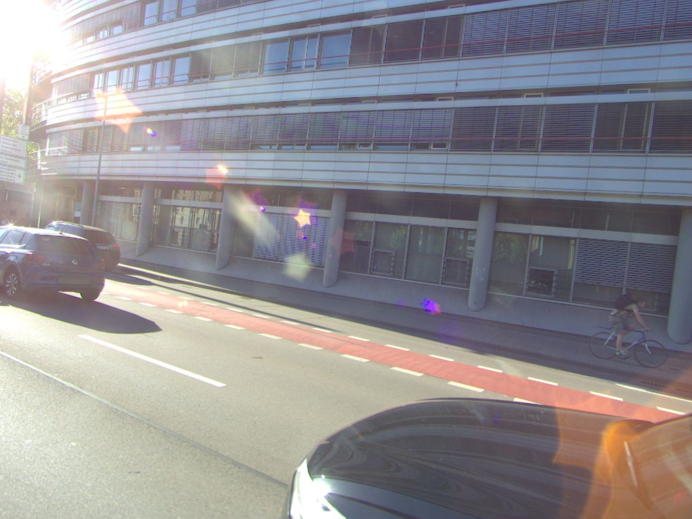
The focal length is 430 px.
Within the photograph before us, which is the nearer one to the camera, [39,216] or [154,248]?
[154,248]

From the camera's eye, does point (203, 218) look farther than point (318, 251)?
Yes

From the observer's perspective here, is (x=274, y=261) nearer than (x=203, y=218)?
Yes

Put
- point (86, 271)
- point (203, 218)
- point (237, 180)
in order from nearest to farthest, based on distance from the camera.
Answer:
point (86, 271) → point (237, 180) → point (203, 218)

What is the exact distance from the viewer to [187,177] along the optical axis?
21047 millimetres

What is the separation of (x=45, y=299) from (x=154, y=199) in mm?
15335

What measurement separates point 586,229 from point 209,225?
16.7m

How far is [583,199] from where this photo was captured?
13.6 meters

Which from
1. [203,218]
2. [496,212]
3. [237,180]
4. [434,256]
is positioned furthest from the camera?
[203,218]

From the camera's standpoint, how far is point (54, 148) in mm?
28269

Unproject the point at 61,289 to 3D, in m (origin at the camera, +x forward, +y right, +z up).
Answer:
(8.90, -5.92, -0.62)

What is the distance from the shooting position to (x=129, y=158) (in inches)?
916

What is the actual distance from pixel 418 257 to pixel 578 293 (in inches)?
227

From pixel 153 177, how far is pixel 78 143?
26.0ft

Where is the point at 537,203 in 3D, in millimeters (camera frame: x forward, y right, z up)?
(15160, 6787, 1887)

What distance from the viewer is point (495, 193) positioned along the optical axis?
14.7 metres

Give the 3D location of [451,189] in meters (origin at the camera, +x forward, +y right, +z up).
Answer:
(15.39, 3.78, 2.43)

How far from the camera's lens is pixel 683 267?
12789mm

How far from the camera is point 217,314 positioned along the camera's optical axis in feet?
35.4

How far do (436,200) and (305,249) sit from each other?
20.0 ft

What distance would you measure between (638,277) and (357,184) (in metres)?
10.1

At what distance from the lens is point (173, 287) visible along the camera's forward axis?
1588 centimetres

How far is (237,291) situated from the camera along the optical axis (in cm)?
1641
